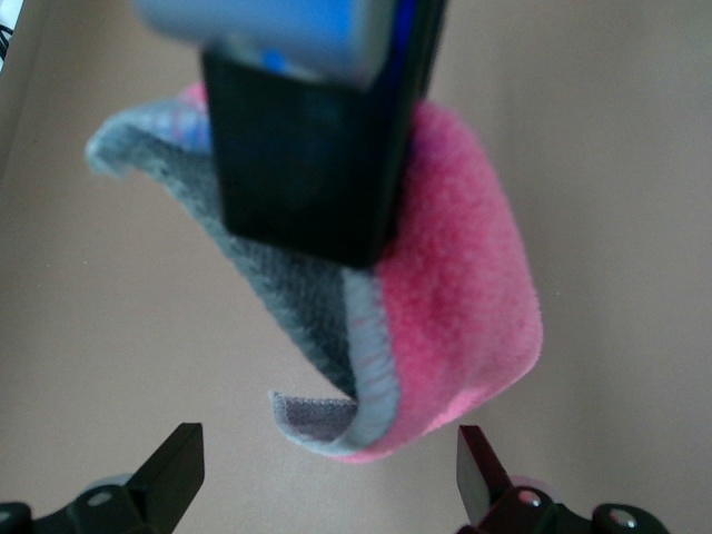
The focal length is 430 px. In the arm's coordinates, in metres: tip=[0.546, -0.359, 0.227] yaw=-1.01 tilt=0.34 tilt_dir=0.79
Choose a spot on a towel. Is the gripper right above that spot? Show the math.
Towel: at (424, 334)
Where the gripper would land: (337, 430)
Gap right in the image ≈ 0.035 m
Gap up in the image ≈ 0.033 m
Image right, in the arm's axes = (cos(yaw), sin(yaw)) = (cos(-1.01), sin(-1.01)) = (0.532, -0.847)
Image up, in the arm's axes = (-sin(yaw), cos(yaw)) = (0.847, 0.532)
Move = gap right · image right + gap up · image up = 0.035 · (0.532, -0.847) + 0.033 · (0.847, 0.532) = (0.047, -0.012) m
Goal = tip + move = (0.546, -0.359) + (0.047, -0.012) = (0.593, -0.371) m
Distance to move = √(0.047² + (-0.012)²) = 0.049 m
Lined up (within 0.02 m)? 0.049 ≥ 0.02, so no
